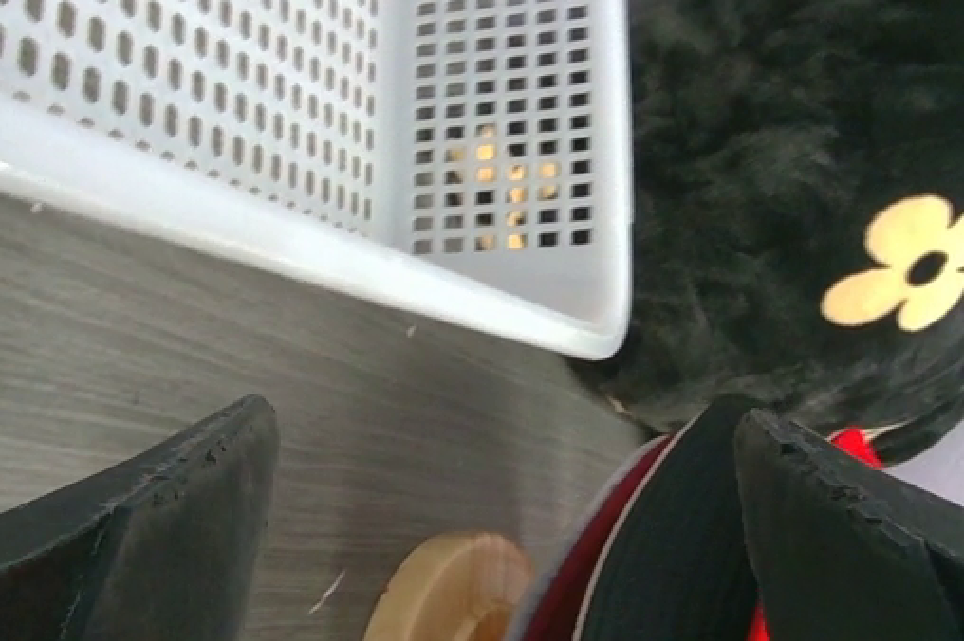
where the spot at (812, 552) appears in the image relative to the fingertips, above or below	below
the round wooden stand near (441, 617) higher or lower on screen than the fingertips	lower
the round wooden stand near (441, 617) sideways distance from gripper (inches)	1 left
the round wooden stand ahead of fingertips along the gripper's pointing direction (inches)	2
